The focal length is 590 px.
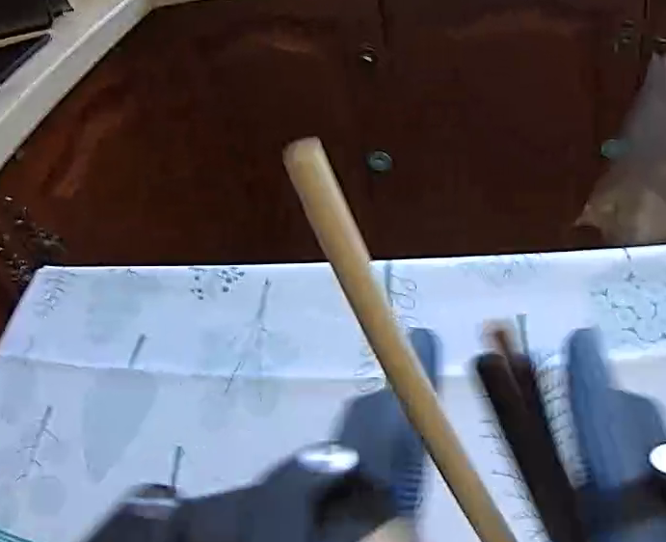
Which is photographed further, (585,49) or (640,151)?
(640,151)

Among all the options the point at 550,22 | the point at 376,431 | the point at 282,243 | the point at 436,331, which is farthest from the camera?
the point at 282,243

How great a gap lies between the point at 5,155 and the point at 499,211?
2.394 ft

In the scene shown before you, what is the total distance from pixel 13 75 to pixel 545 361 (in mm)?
649

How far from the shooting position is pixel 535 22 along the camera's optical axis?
69.9cm

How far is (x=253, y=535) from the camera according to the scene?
0.074 metres

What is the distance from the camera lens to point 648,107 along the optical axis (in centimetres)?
72.7

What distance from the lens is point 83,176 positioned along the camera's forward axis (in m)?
0.690

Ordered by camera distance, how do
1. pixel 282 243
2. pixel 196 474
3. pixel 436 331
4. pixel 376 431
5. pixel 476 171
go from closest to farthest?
1. pixel 376 431
2. pixel 196 474
3. pixel 436 331
4. pixel 476 171
5. pixel 282 243

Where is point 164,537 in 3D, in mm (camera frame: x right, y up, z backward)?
(-26, -37, -75)

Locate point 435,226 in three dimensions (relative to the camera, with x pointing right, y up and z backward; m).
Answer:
(0.170, 0.074, -0.970)

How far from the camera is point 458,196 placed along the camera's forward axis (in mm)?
921

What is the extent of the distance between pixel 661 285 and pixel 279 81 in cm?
63.9

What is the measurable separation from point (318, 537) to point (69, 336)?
16.39 inches

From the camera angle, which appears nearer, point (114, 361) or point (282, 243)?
point (114, 361)

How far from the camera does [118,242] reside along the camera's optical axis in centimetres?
75.7

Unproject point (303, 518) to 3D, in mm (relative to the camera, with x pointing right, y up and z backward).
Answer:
(-6, -33, -76)

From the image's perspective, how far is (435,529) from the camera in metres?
0.280

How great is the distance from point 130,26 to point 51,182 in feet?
0.818

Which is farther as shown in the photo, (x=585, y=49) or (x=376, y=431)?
(x=585, y=49)

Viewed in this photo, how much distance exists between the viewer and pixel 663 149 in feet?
2.469

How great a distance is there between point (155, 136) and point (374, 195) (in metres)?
0.362

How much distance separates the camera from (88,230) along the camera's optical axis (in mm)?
698
